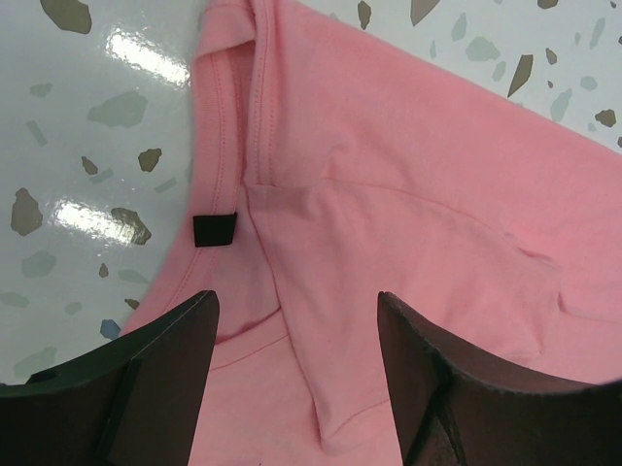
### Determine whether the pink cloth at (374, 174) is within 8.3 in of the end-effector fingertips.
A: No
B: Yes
B

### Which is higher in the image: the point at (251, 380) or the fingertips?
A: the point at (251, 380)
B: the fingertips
B

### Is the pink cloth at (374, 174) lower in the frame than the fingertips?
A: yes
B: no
B

